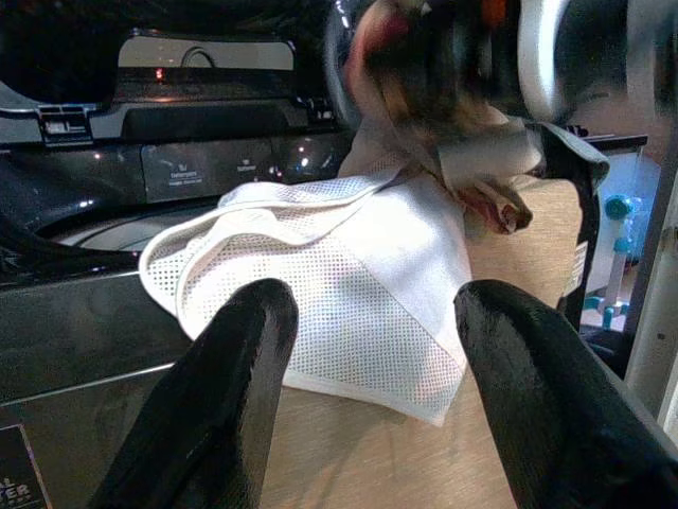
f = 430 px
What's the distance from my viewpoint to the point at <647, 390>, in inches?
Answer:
The point at <647, 390> sits about 18.1 in away.
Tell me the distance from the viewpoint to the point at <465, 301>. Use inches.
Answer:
About 4.0 in from the camera.
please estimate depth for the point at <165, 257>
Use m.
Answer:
The point at <165, 257> sits about 0.194 m away.
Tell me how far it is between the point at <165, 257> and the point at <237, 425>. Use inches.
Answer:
I'd say 5.9 in.
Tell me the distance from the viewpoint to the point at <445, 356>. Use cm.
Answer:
Looks like 27.1 cm.
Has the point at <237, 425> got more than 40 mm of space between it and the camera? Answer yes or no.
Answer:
Yes.
